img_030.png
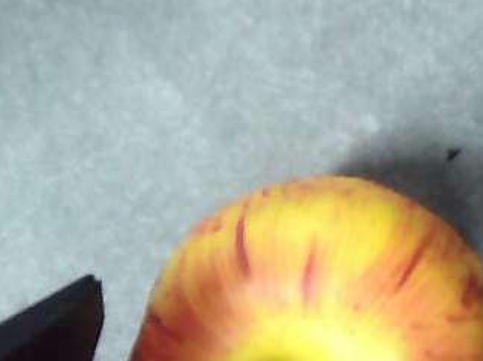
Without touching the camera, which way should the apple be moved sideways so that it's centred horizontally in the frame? left
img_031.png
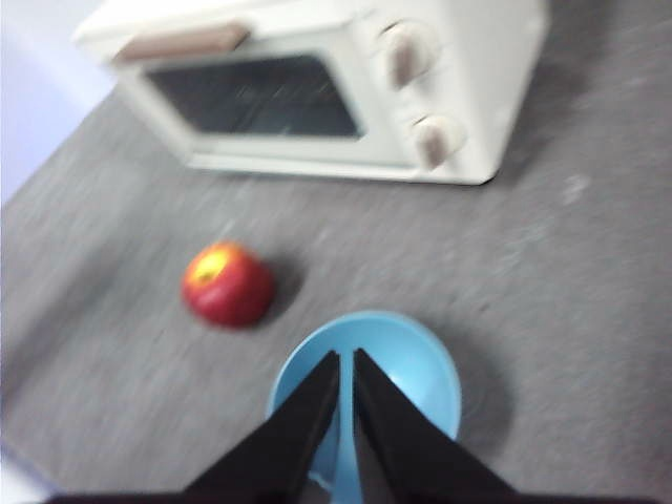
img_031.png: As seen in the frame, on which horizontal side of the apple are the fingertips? right
